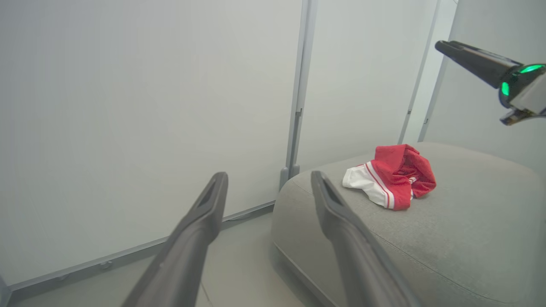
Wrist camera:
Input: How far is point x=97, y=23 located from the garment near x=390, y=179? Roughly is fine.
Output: Looks like 74 centimeters.
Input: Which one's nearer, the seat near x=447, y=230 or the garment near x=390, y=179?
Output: Pretty sure it's the seat.
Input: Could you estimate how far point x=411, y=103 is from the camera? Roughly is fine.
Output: 152 centimeters or so.
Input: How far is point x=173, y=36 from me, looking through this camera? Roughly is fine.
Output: Somewhere near 53 centimeters.
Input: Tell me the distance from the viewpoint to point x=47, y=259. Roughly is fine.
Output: 51 centimeters from the camera.
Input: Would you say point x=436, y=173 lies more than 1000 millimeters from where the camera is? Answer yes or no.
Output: No.
